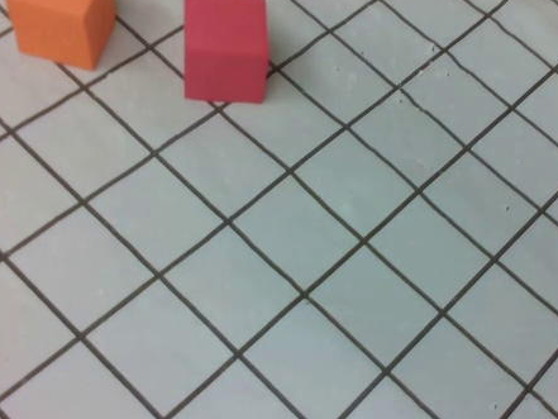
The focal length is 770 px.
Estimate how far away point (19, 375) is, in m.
0.298
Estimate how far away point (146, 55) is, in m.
0.379
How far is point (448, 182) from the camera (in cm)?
37.7
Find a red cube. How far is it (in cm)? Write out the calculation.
Position in the image: (228, 47)
Endpoints: (185, 47), (267, 47)
Size in the image = 267 − 185 = 82 px
Actual size ≈ 3.7 cm
Depth = focal length × actual size / size in the image = 770 × 3.7 / 82 = 34.7 cm
